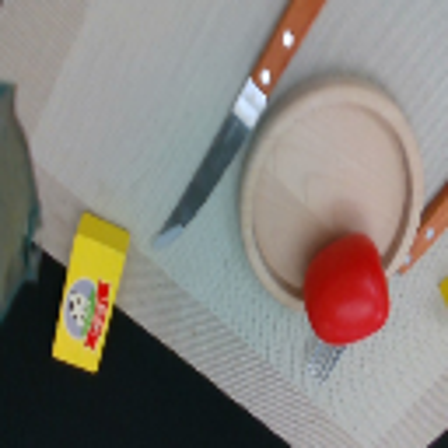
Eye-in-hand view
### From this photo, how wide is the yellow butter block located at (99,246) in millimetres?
33

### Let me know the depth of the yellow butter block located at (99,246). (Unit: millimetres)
289

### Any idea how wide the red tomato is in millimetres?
50

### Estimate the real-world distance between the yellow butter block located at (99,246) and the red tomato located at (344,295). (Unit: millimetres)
163

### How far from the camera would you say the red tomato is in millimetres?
272

